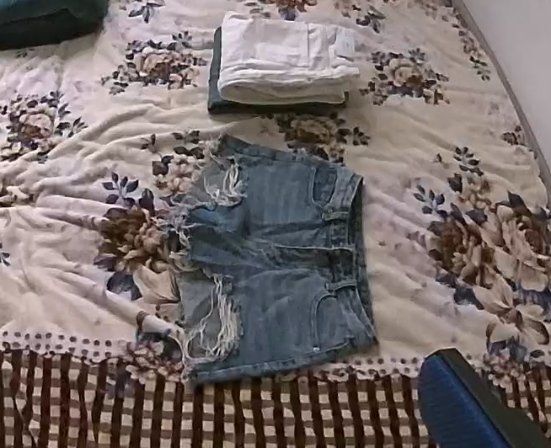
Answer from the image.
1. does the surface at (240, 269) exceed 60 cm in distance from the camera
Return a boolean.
True
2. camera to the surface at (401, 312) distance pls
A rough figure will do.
Approximately 85 cm
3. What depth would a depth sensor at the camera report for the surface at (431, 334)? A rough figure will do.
Approximately 83 cm
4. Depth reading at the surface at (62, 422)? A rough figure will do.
Approximately 67 cm
